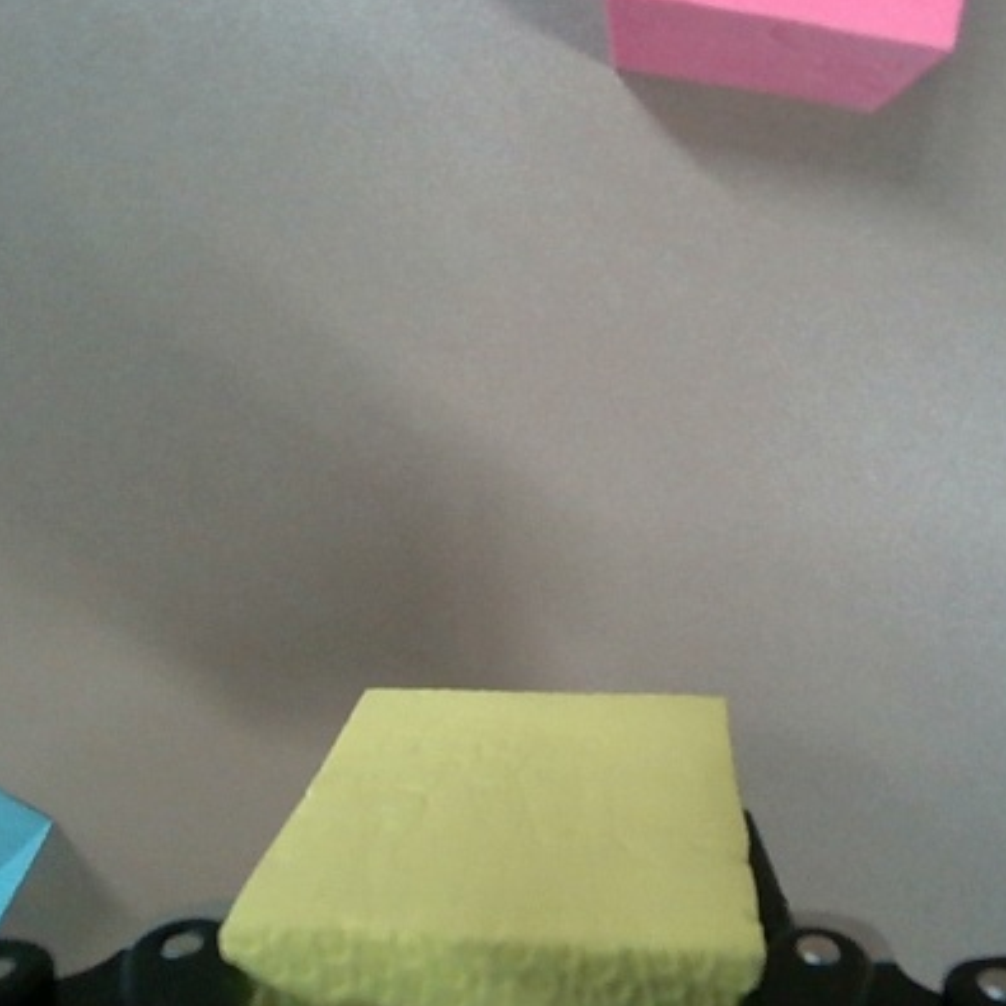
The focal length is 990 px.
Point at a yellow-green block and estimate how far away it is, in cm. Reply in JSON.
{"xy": [497, 915], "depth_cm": 10.9}
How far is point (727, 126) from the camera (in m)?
0.22
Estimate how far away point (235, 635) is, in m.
0.25
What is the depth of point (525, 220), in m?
0.23
